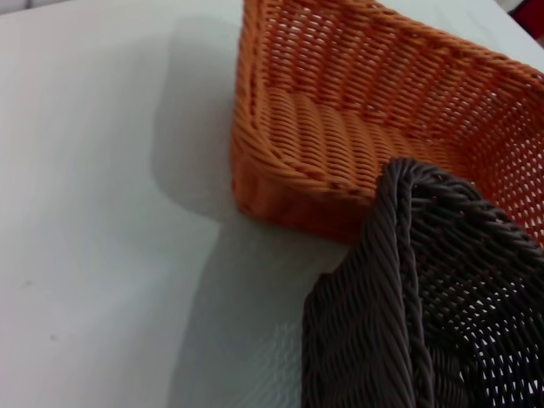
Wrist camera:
- Which is at a greater distance from the camera, pixel (74, 180) or pixel (219, 85)?
A) pixel (74, 180) B) pixel (219, 85)
- B) pixel (219, 85)
- I'd like the distance from the camera to pixel (144, 25).
A) 0.457 m B) 0.280 m
- A) 0.457 m
- Estimate the distance from the camera to pixel (379, 68).
A) 0.446 m B) 0.731 m
- A) 0.446 m
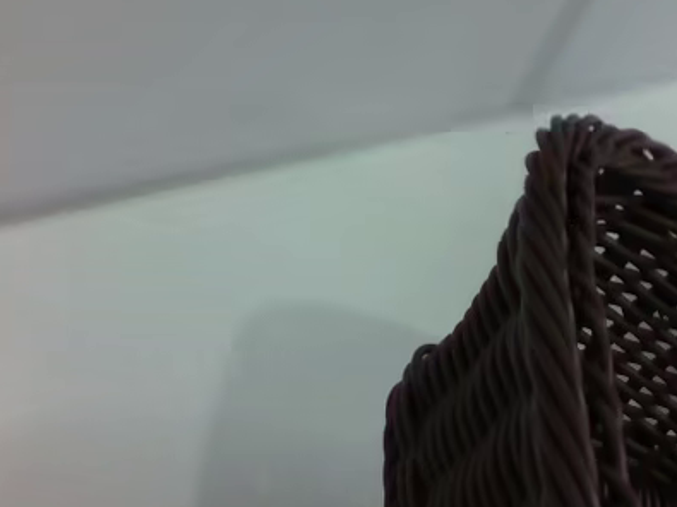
- Which is at a greater distance from the camera, pixel (26, 302) or pixel (461, 228)?
A) pixel (461, 228) B) pixel (26, 302)
- A) pixel (461, 228)
- I'd like the distance from the camera to pixel (290, 324).
A) 0.249 m B) 0.482 m
- B) 0.482 m
- Estimate the distance from the camera to pixel (326, 101).
A) 0.787 m B) 0.513 m C) 1.851 m D) 1.207 m
- B) 0.513 m
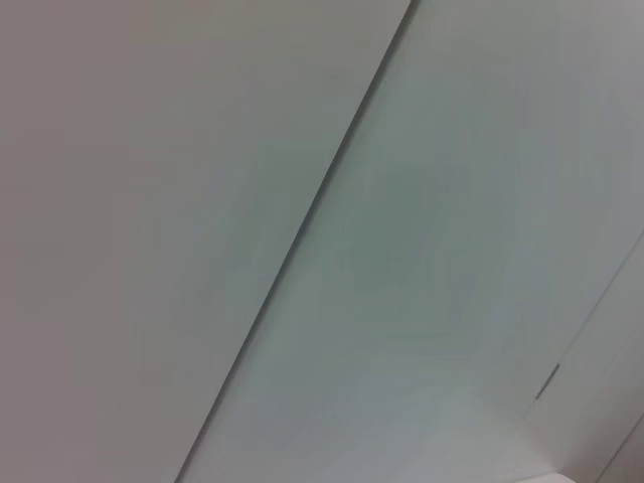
- Which is at a greater distance from the camera, pixel (336, 364) or pixel (177, 260)?
A) pixel (177, 260) B) pixel (336, 364)
- B) pixel (336, 364)
- I'd like the distance from the camera to pixel (268, 165).
A) 0.292 m B) 0.888 m C) 0.509 m D) 1.548 m
- A) 0.292 m
- Estimate the distance from the camera to pixel (94, 50).
A) 0.135 m B) 0.226 m
- B) 0.226 m
